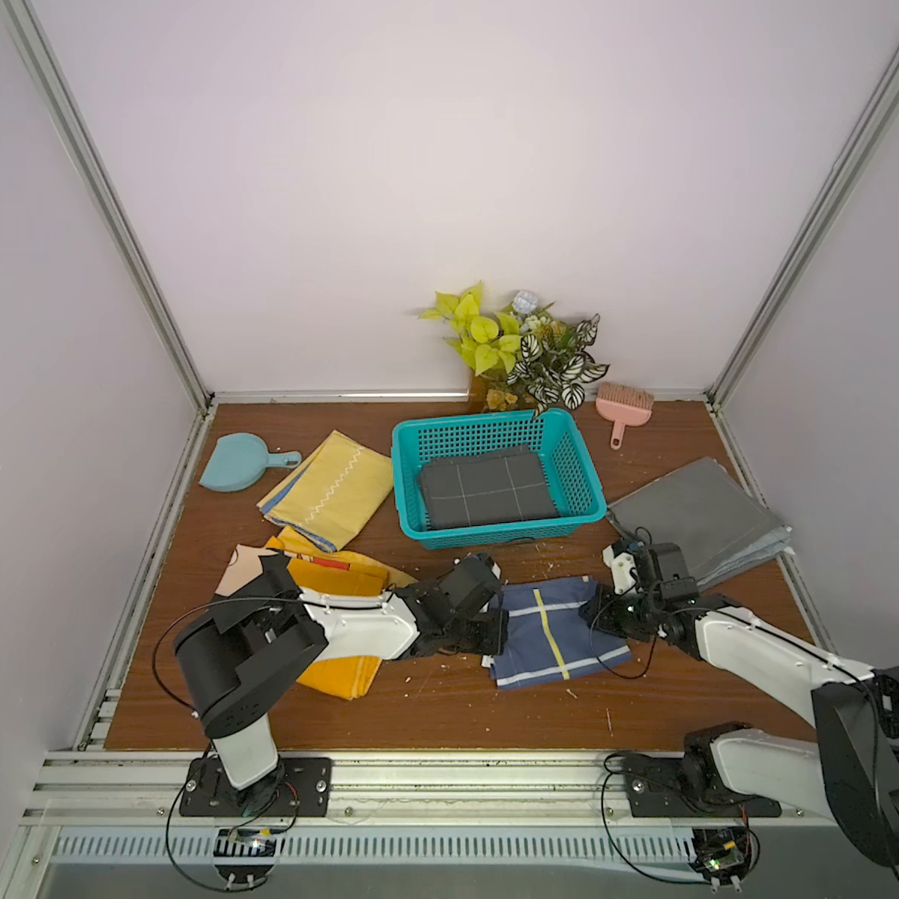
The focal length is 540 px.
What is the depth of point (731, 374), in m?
1.181
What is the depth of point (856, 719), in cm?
42.9
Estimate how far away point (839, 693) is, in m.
0.443
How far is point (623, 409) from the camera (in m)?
1.212
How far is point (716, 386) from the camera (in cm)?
124.0
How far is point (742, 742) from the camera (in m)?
0.615
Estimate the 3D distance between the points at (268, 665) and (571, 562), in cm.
64.2
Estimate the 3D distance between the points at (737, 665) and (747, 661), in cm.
2.2
